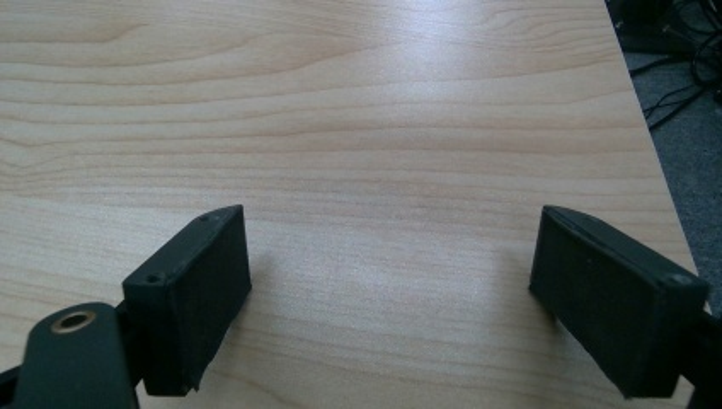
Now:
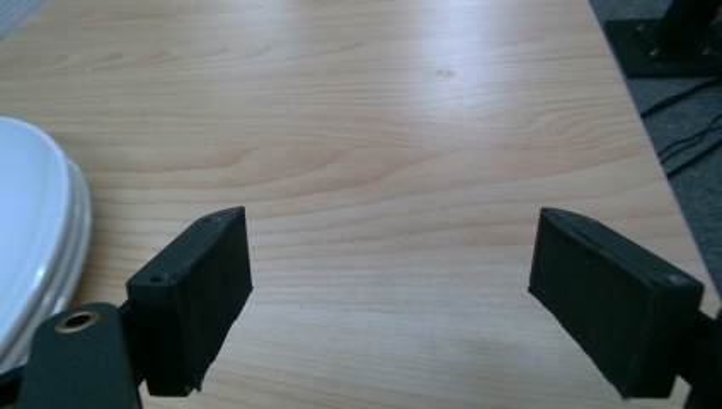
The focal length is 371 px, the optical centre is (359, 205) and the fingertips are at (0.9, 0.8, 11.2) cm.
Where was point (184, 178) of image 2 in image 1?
[42, 52]
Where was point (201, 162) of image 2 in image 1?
[69, 35]
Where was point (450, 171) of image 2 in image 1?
[386, 65]
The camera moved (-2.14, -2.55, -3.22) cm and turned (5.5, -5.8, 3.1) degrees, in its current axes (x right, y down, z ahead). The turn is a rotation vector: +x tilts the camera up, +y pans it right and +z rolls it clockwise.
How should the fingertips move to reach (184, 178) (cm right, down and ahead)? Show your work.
Match in image 1: (42, 52)
Lens distortion: small
Corrected for the turn = (42, 52) rotated by (-5.5, 5.8, -3.1) degrees = (104, 116)
Parallax in x = 104 − 184 = -80 px
Pixels from centre = 104 − 359 = -255 px
Depth = (focal length × move right − pixels from centre × move ahead) / parallax = (371 × (-2.14) − (-255) × (-3.22)) / (-80) = (-793.94 − 821.1) / (-80) = -1615.04 / (-80) = 20.2 cm
Right of the camera = (x − centre x) × depth / focal length = (184 − 359) × 20.2 / 371 = -9.5 cm
Down from the camera = (y − centre y) × depth / focal length = (178 − 205) × 20.2 / 371 = -1.5 cm
Offset = (right, down, depth) − fingertips = (-9.5, -1.5, 20.2) − (0.9, 0.8, 11.2) = (-10.4, -2.3, 9.0) cm
Would the fingertips close on that exact spot? no
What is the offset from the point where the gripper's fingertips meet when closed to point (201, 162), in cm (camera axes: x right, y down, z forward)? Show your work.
Match in image 1: (69, 35)
Lens distortion: small
Corrected for the turn = (69, 35) rotated by (-5.5, 5.8, -3.1) degrees = (127, 99)
Parallax in x = 127 − 201 = -74 px
Pixels from centre = 127 − 359 = -232 px
Depth = (focal length × move right − pixels from centre × move ahead) / parallax = (371 × (-2.14) − (-232) × (-3.22)) / (-74) = (-793.94 − 747.04) / (-74) = -1540.98 / (-74) = 20.8 cm
Right of the camera = (x − centre x) × depth / focal length = (201 − 359) × 20.8 / 371 = -8.9 cm
Down from the camera = (y − centre y) × depth / focal length = (162 − 205) × 20.8 / 371 = -2.4 cm
Offset = (right, down, depth) − fingertips = (-8.9, -2.4, 20.8) − (0.9, 0.8, 11.2) = (-9.8, -3.2, 9.6) cm
Would the fingertips close on that exact spot? no
